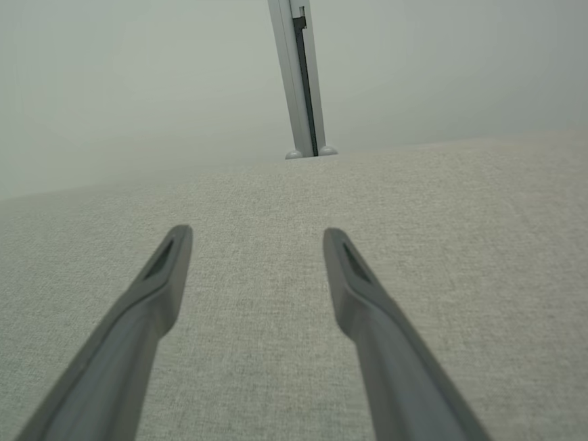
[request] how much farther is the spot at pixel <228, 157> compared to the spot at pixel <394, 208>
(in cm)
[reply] 44.9 centimeters
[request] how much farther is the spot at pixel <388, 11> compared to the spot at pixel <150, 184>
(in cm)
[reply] 11.8 centimeters
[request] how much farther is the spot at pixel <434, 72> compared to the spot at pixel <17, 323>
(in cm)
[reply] 35.3 centimeters
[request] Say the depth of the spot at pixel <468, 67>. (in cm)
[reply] 58.1 centimeters
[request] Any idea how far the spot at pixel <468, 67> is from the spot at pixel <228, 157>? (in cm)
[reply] 48.3 centimeters
